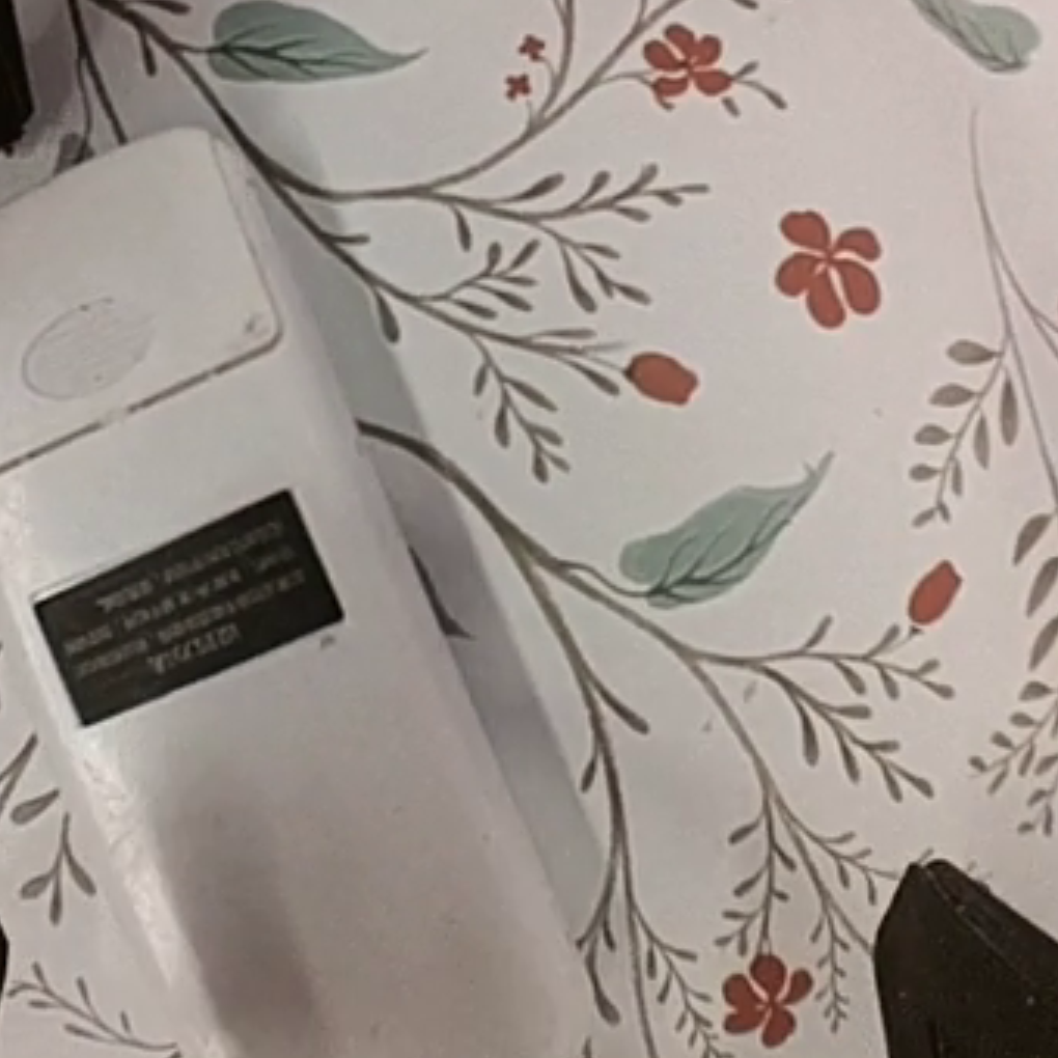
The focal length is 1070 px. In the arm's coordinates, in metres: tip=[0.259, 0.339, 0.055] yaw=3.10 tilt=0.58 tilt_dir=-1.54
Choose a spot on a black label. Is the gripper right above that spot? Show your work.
Black label: at (228, 592)
Going straight down, the gripper lands at: (447, 874)
Offset right in the picture ~ -0.025 m
Offset up in the picture ~ 0.035 m
Picture right, in the arm's axes = (cos(yaw), sin(yaw)) = (cos(3.10), sin(3.10)) = (-0.999, 0.042)
Picture up, in the arm's axes = (-sin(yaw), cos(yaw)) = (-0.042, -0.999)
Move = offset right * picture right + offset up * picture up = -0.025 * (-0.999, 0.042) + 0.035 * (-0.042, -0.999) = (0.024, -0.036) m
Target = tip + move = (0.259, 0.339) + (0.024, -0.036) = (0.283, 0.303) m
Distance to move = sqrt(0.024**2 + (-0.036)**2) = 0.043 m
Lined up (within 0.02 m)? 0.043 >= 0.02, so no
